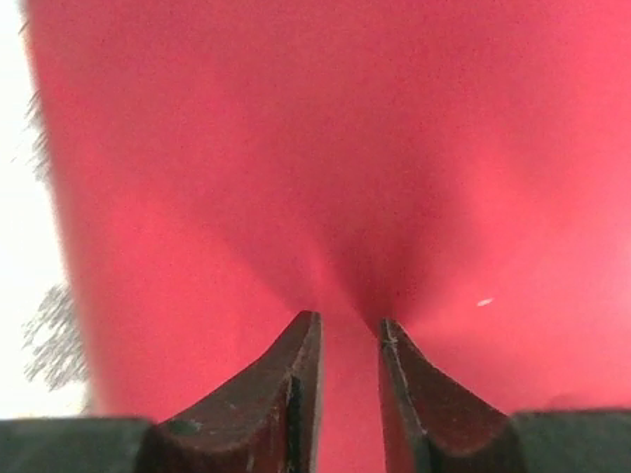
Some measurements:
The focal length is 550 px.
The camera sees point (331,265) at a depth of 158 mm.
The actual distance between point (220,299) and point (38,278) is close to 73 mm.
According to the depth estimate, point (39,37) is 160 mm from the camera.
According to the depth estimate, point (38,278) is 195 mm from the camera.
